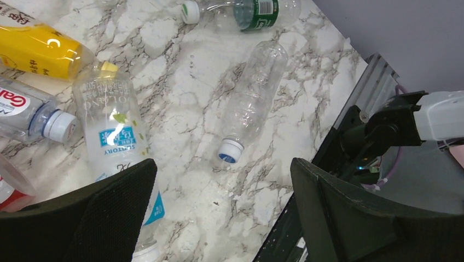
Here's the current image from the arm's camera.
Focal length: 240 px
[request] Horizontal position check: is the yellow bottle right or left of the blue-white cap at (231,149) in the image?
[reply] left
[request] Does the blue-white cap at (231,149) measure under 5cm across? (Y/N)
[reply] Y
[request] Picture-wise, does getting the blue-white cap at (231,149) to the yellow bottle require moving it down or up?
[reply] up
